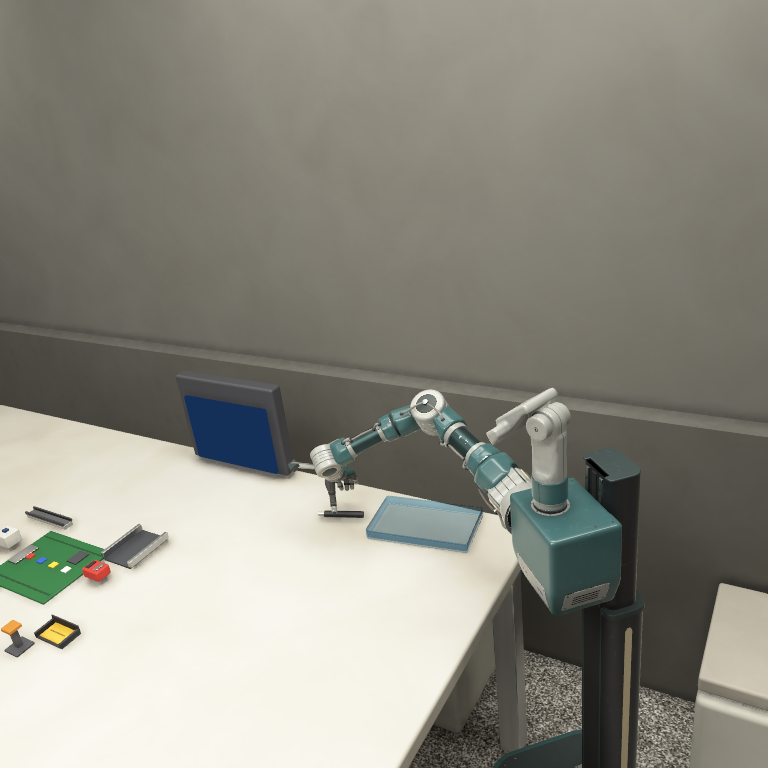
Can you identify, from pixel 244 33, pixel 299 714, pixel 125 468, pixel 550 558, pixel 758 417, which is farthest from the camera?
pixel 125 468

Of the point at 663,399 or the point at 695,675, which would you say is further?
the point at 695,675

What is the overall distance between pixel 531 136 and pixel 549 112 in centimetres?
7.9

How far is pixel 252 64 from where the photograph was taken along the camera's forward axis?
92.95 inches

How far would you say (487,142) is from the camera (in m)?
2.085

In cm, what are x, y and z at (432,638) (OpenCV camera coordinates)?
(11.4, 59.6, 170.9)

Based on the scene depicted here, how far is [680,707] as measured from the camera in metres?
2.450

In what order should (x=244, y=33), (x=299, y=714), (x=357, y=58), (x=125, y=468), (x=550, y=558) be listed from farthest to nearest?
1. (x=125, y=468)
2. (x=244, y=33)
3. (x=357, y=58)
4. (x=299, y=714)
5. (x=550, y=558)

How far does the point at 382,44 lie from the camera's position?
6.946 feet

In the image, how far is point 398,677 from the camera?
5.299 ft

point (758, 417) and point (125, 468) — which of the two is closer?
point (758, 417)

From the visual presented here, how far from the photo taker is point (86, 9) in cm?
260.4

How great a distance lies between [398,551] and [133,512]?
2.981ft

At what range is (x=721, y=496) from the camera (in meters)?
2.100

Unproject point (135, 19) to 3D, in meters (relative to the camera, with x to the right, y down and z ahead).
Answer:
(-0.857, -1.257, 2.516)

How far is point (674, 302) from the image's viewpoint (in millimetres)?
2014

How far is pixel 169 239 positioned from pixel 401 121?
3.799 ft

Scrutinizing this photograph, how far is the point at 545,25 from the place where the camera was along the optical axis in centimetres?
188.1

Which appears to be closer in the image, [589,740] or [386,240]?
[589,740]

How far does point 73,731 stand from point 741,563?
72.34 inches

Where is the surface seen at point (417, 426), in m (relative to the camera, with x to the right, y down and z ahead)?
(0.089, 0.113, 1.946)

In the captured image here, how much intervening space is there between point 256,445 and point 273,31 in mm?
1311

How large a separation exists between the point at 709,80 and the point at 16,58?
256.4cm
